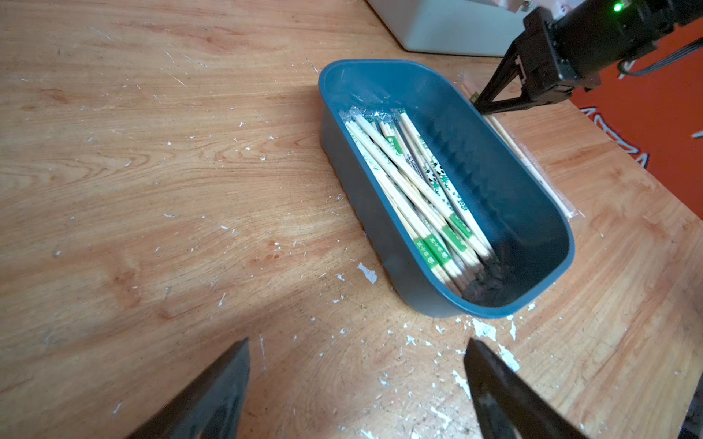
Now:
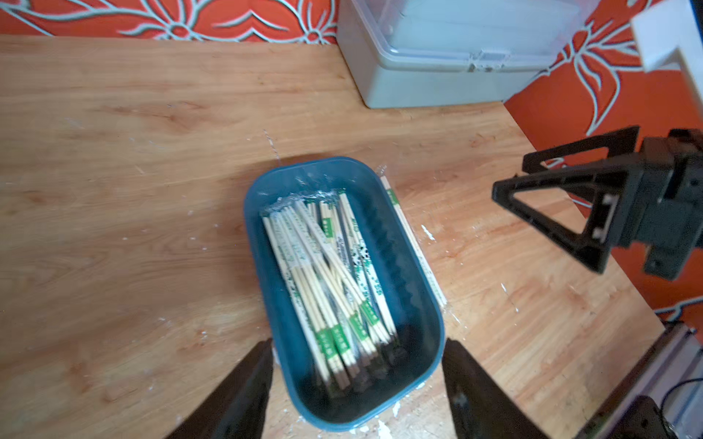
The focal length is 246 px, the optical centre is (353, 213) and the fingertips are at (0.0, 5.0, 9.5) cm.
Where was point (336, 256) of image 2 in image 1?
[412, 170]
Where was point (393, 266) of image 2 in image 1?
[472, 183]
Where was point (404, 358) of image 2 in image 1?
[512, 272]
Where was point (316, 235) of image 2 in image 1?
[388, 148]
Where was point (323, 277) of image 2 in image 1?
[404, 188]
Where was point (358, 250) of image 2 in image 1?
[431, 167]
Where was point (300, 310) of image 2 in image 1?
[396, 212]
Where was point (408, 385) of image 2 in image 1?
[540, 283]
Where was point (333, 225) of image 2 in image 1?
[399, 143]
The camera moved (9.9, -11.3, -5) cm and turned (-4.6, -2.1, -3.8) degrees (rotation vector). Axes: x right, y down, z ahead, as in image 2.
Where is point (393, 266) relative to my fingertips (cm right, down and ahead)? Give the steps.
Match in image 1: (472, 183)
Lens distortion: small
Without the rotation = (472, 183) rotated by (4.6, 2.1, 3.8) degrees = (487, 171)
Parallax in y = 171 − 266 = -95 px
Pixels from centre = 171 − 213 = -42 px
Depth = (focal length × move down − pixels from centre × move ahead) / parallax = (246 × (-11.3) − (-42) × (-5)) / (-95) = (-2779.8 − 210) / (-95) = -2989.8 / (-95) = 31.5 cm
Right of the camera ≈ 5.1 cm
Down from the camera ≈ 6.4 cm
Offset = (right, down, depth) − fingertips = (5.1, 6.4, 31.5) − (0.0, 5.0, 9.5) = (5.1, 1.4, 22.0) cm
Would closing now pinch that exact spot? no
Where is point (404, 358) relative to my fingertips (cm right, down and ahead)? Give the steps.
Match in image 1: (512, 272)
Lens distortion: small
Without the rotation = (512, 272) rotated by (4.6, 2.1, 3.8) degrees = (518, 263)
Parallax in x = 518 − 404 = 114 px
Pixels from centre = 518 − 353 = 165 px
Depth = (focal length × move right − pixels from centre × move ahead) / parallax = (246 × 9.9 − 165 × (-5)) / 114 = (2435.4 − (-825)) / 114 = 3260.4 / 114 = 28.6 cm
Right of the camera ≈ 5.9 cm
Down from the camera ≈ 15.8 cm
Offset = (right, down, depth) − fingertips = (5.9, 15.8, 28.6) − (0.0, 5.0, 9.5) = (5.9, 10.8, 19.1) cm
Would closing now pinch that exact spot? no
